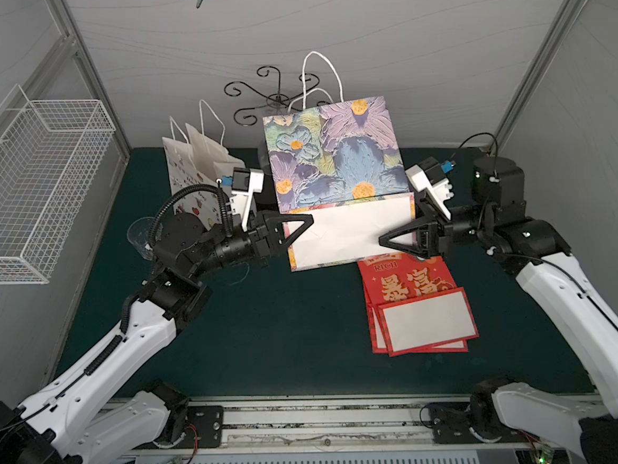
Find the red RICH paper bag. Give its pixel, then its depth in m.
(376, 319), 0.874 m
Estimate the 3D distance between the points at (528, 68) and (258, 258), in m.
0.936
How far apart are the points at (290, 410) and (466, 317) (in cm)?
43.5
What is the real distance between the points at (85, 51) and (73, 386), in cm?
83.8
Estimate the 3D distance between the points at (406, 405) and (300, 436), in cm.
22.3
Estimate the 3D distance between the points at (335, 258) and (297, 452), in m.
0.400
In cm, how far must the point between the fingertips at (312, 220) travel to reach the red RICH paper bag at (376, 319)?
38.7
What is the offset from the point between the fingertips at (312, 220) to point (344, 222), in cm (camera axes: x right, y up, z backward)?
5.0, -0.2, 0.3
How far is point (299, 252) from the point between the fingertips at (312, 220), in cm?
5.6
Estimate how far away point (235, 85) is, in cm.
90.5
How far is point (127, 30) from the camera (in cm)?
95.7
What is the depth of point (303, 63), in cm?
63.4
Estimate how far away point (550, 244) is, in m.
0.517
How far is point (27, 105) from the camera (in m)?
0.768
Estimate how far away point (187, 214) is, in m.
0.533
